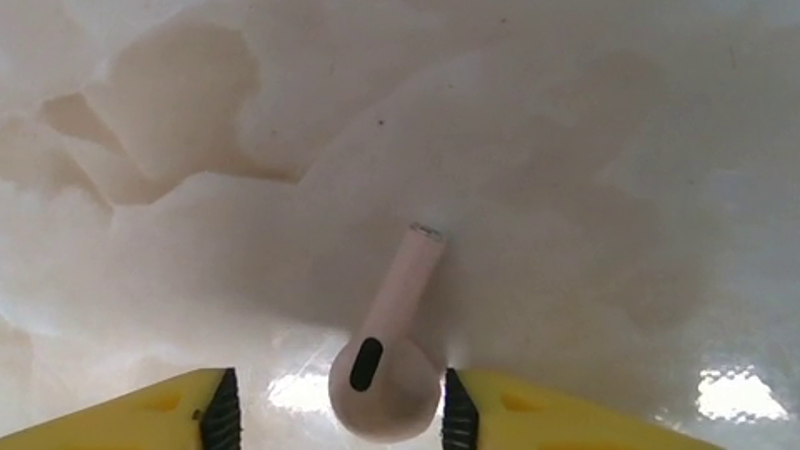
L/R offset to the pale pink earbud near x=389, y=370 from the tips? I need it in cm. right 0.7 centimetres
